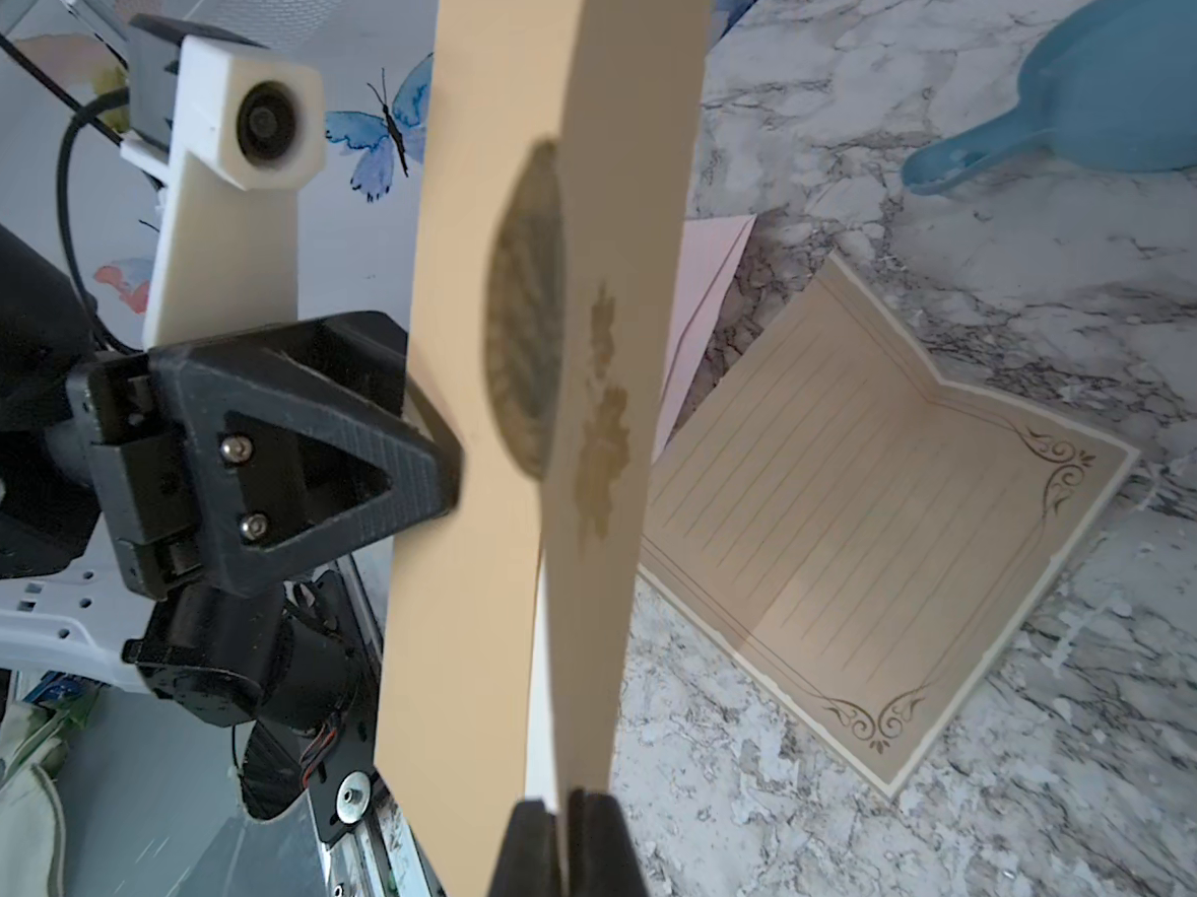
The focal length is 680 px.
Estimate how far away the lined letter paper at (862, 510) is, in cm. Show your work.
True size ≈ 18.3 cm
Opposite edges: (746, 668), (956, 383)
Apparent size = √((956 − 746)² + (668 − 383)²) = 354 px
Depth = focal length × true size / apparent size = 680 × 18.3 / 354 = 35.2 cm
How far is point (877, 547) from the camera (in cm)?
35.3
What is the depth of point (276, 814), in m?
0.483
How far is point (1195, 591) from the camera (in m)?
0.277
